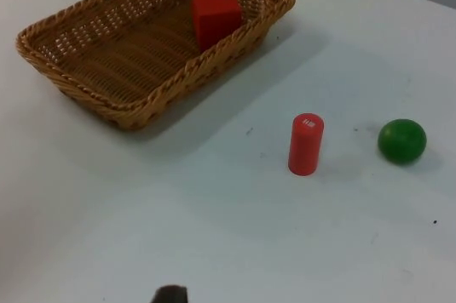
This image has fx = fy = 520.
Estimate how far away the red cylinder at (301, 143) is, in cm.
48.4
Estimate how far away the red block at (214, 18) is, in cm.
59.7
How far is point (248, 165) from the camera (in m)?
0.528
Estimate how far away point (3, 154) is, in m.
0.551
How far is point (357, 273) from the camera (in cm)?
44.2
